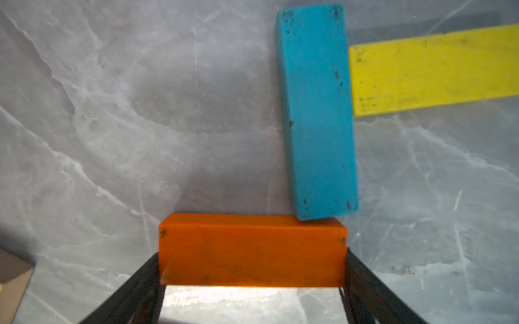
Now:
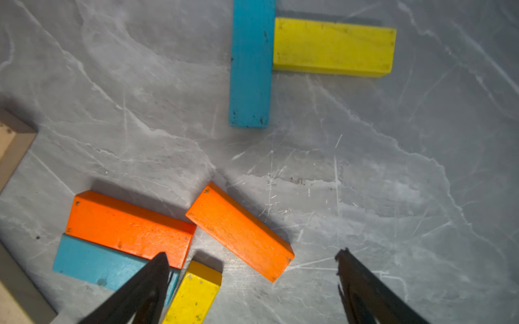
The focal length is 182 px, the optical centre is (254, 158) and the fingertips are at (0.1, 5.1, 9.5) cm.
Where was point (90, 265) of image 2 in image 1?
out of view
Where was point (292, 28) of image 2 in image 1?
[377, 57]
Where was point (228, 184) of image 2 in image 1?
[300, 291]
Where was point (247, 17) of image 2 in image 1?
[307, 57]
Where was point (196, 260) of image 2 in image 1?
out of view
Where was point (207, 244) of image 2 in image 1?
out of view
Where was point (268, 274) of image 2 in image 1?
out of view
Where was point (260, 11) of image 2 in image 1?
[325, 43]
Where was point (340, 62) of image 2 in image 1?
[461, 91]
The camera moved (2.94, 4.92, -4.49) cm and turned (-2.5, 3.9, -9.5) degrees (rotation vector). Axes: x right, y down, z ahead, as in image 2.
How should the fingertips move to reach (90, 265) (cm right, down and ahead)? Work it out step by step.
Same point in image 1: out of view, so can't triangulate
Depth by eye: about 14.1 cm
Right of the camera: about -12.7 cm
Down from the camera: about 7.7 cm
From the fingertips = (right, down, depth) - fingertips = (-12.7, 7.7, 14.1) - (0.1, 5.1, 9.5) = (-12.8, 2.6, 4.6) cm
Would the fingertips close on that exact spot? no
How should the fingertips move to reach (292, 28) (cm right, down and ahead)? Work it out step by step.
Same point in image 1: (377, 57)
Lens distortion: small
Corrected for the turn = (377, 57) rotated by (2.5, -3.9, 9.5) degrees = (377, 72)
Disparity in x = 377 - 292 = 85 px
Pixels from centre = 377 - 254 = 123 px
Depth = (focal length * move right - pixels from centre * move ahead) / disparity = (182 * 2.94 - 123 * (-4.49)) / 85 = (535.08 - (-552.27)) / 85 = 1087.35 / 85 = 12.8 cm
Right of the camera: about 2.7 cm
Down from the camera: about -8.5 cm
From the fingertips = (right, down, depth) - fingertips = (2.7, -8.5, 12.8) - (0.1, 5.1, 9.5) = (2.6, -13.6, 3.3) cm
Would the fingertips close on that exact spot? no
